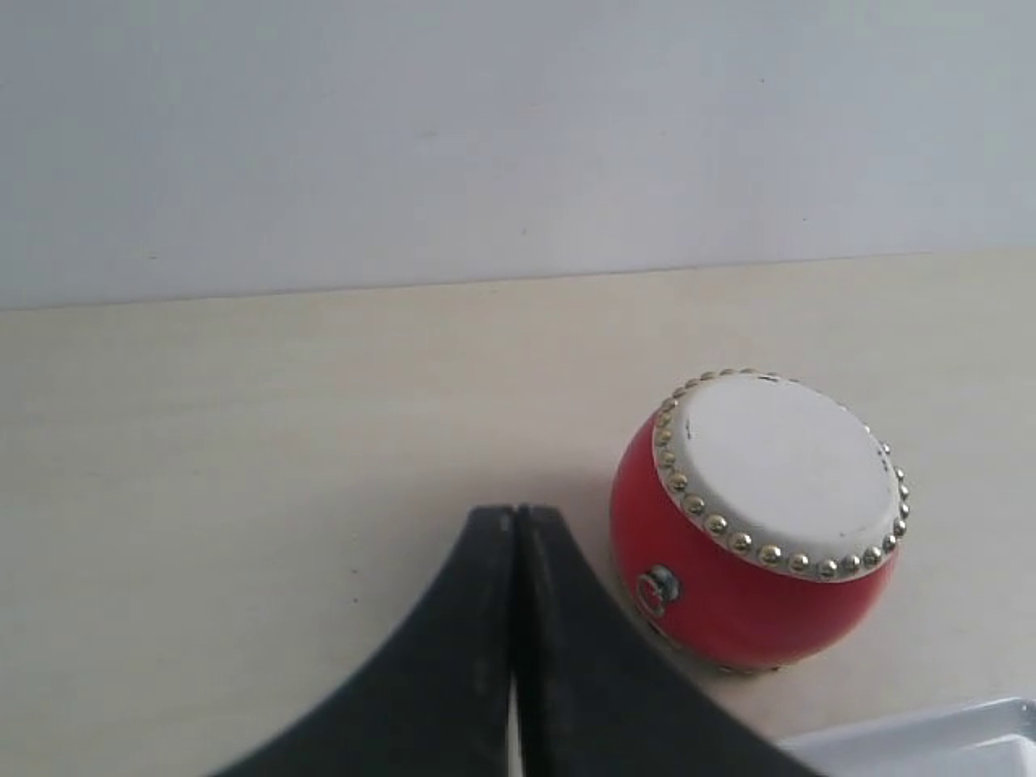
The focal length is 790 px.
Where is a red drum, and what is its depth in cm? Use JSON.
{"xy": [761, 509], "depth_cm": 36.6}
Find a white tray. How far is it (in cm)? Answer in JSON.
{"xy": [988, 740], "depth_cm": 41.5}
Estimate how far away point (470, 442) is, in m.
0.515
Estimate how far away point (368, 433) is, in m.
0.508
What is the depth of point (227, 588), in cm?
41.4
